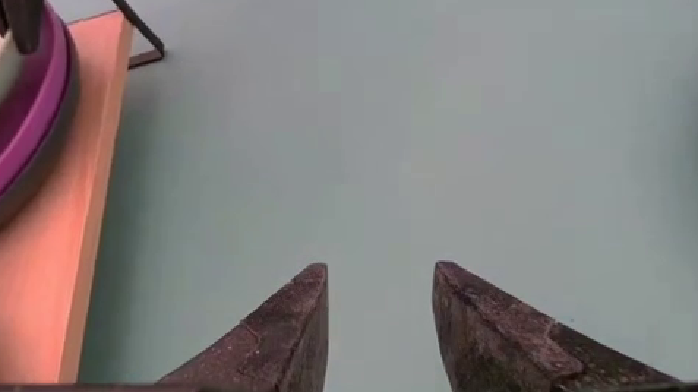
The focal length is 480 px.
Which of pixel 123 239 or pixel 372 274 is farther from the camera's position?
pixel 123 239

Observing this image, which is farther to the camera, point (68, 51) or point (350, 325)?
point (68, 51)

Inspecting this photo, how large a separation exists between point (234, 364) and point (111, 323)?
0.244 m

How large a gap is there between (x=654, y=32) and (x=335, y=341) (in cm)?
24.4

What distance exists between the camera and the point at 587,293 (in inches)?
8.39

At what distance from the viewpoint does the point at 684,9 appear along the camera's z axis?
0.884ft

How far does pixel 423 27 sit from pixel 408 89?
0.051 m

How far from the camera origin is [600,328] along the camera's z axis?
0.205m

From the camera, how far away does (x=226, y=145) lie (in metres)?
0.306

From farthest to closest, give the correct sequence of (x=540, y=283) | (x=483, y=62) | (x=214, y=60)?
(x=214, y=60), (x=483, y=62), (x=540, y=283)

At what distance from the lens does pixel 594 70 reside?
0.265 metres

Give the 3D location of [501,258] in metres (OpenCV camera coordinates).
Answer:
(0.074, 0.030, 0.230)

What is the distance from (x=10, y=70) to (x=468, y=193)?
0.238 meters

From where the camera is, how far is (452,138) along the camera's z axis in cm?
26.7

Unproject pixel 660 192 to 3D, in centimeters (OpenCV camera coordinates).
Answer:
(14.9, -0.2, 22.6)

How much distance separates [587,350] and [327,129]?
0.240 m

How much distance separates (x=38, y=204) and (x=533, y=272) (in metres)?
0.262

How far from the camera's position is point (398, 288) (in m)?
0.236

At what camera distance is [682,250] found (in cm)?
21.2

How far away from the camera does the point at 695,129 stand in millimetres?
236

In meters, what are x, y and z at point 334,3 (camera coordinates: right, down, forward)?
(-0.011, -0.138, 0.341)

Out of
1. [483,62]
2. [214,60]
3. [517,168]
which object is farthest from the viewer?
[214,60]

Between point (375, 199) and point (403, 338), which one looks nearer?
point (403, 338)
